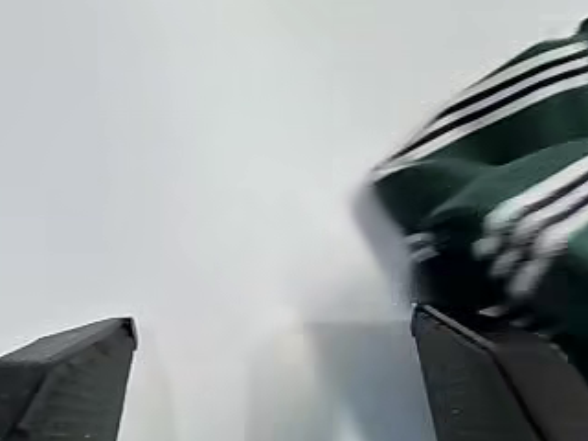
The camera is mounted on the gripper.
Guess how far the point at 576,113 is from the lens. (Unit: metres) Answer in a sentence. The point at 576,113 is at a depth of 0.145 m.
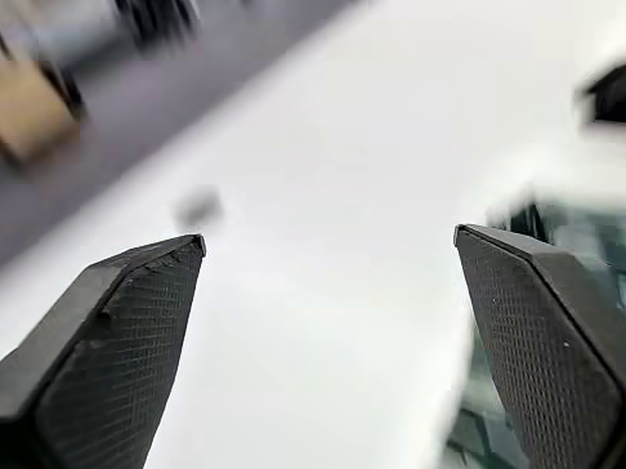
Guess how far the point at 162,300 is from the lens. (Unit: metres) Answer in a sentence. The point at 162,300 is at a depth of 0.079 m.
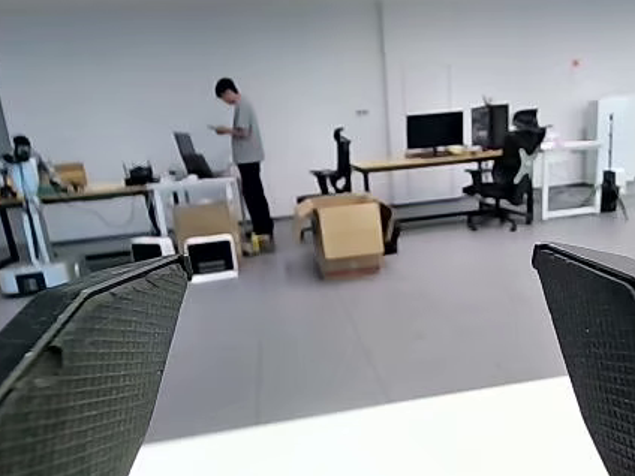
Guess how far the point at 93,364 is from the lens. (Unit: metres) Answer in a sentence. The point at 93,364 is at a depth of 0.066 m.
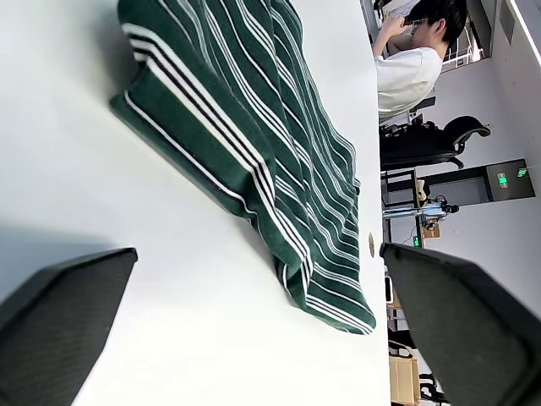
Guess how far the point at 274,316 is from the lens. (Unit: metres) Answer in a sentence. The point at 274,316 is at a depth of 0.193 m.
